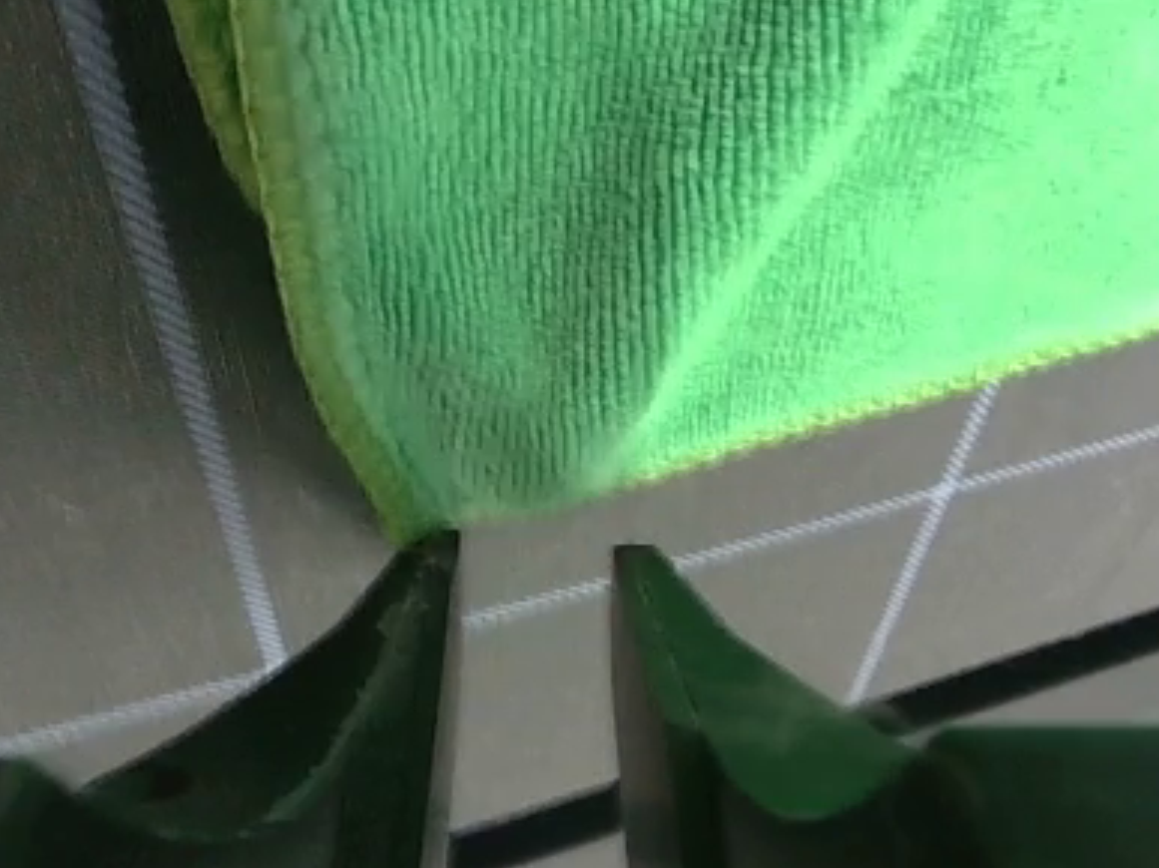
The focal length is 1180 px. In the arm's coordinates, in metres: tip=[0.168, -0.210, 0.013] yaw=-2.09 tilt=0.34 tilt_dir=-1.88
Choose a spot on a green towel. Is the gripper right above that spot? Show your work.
Green towel: at (714, 76)
Where the gripper would land: (516, 523)
Error right in the picture: about 0.015 m
Error up in the picture: about 0.068 m
Picture right, in the arm's axes = (cos(yaw), sin(yaw)) = (cos(-2.09), sin(-2.09)) = (-0.496, -0.868)
Picture up, in the arm's axes = (-sin(yaw), cos(yaw)) = (0.868, -0.496)
Move = error right * picture right + error up * picture up = 0.015 * (-0.496, -0.868) + 0.068 * (0.868, -0.496) = (0.052, -0.047) m
New position = tip + move = (0.168, -0.210) + (0.052, -0.047) = (0.220, -0.257) m
Distance to move = sqrt(0.052^2 + (-0.047)^2) = 0.070 m
Lined up (within 0.02 m)? 0.070 >= 0.02, so no
